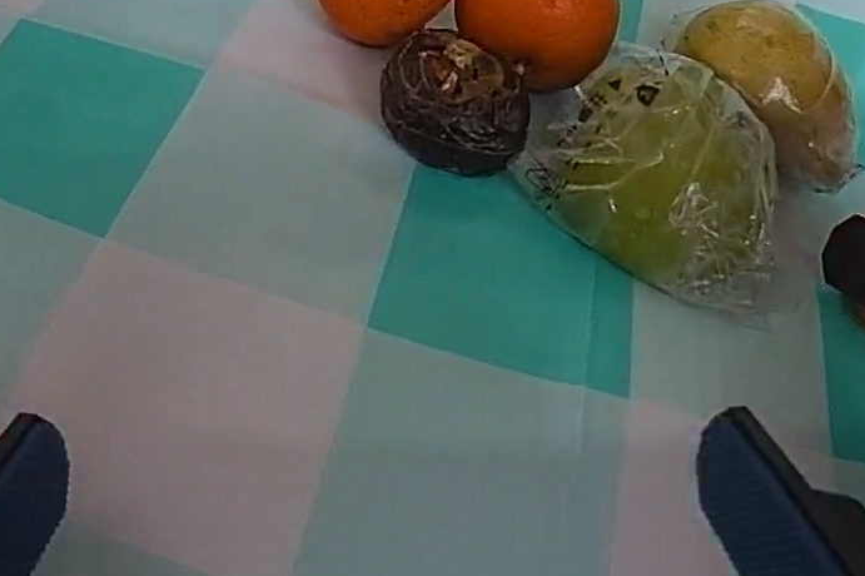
Q: To check whether a tray fits between them, you run a ruler from the dark wrinkled fruit at (456, 119) toward the wrapped green fruit at (659, 183). Which way in the picture does it point, right or left?
A: right
Q: Scanning the image like a line of Arabic text, which would you come to first, the wrapped green fruit at (659, 183) or the dark wrinkled fruit at (456, 119)?
A: the wrapped green fruit
